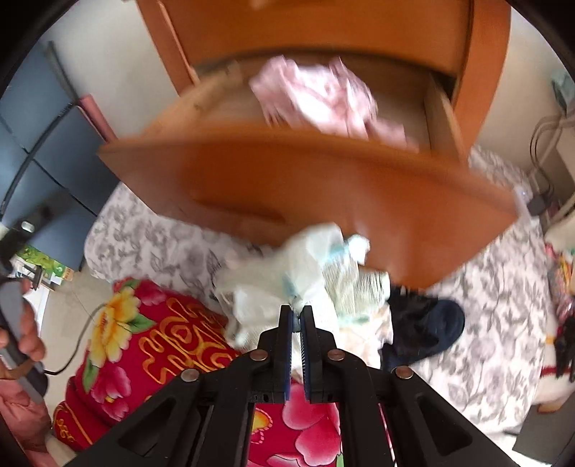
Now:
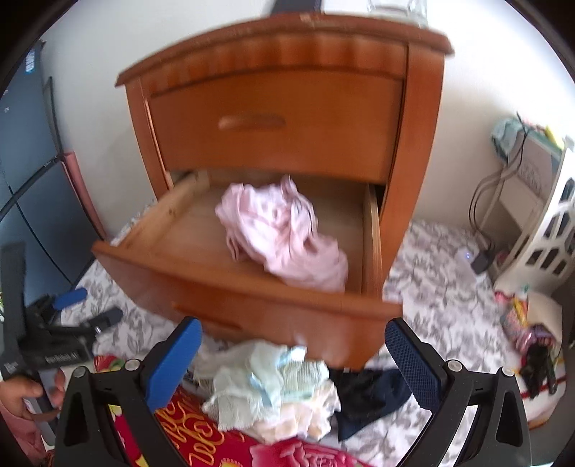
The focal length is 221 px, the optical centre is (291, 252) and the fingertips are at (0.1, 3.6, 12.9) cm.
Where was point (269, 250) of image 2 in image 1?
[323, 123]
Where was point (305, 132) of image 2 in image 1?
[359, 6]
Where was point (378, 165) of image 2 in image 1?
[449, 52]
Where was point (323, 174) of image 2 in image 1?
[384, 52]
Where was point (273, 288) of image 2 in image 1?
[341, 140]
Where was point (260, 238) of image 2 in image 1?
[310, 108]
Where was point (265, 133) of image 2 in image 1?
[309, 7]
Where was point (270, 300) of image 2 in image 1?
[336, 156]
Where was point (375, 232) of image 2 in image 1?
[451, 118]
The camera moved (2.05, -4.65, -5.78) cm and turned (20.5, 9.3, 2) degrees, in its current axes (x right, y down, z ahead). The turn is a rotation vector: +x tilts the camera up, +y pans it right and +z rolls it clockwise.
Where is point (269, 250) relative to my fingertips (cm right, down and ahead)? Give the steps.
Same point in image 1: (323, 123)
Lens distortion: too large to triangulate
Estimated depth ~ 26.7 cm
Right of the camera = (x - centre x) * depth / focal length = (269 - 291) * 26.7 / 221 = -2.7 cm
Down from the camera = (y - centre y) * depth / focal length = (250 - 252) * 26.7 / 221 = -0.2 cm
From the fingertips = (right, down, depth) - fingertips = (-2.7, -0.2, 26.7) - (0.1, 3.6, 12.9) = (-2.8, -3.8, 13.8) cm
Would the fingertips close on that exact spot? no
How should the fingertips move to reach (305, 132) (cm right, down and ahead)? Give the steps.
Same point in image 1: (359, 6)
Lens distortion: too large to triangulate
Estimated depth ~ 25.4 cm
Right of the camera ~ 1.8 cm
Down from the camera ~ -15.5 cm
From the fingertips = (right, down, depth) - fingertips = (1.8, -15.5, 25.4) - (0.1, 3.6, 12.9) = (1.7, -19.1, 12.5) cm
Would the fingertips close on that exact spot? no
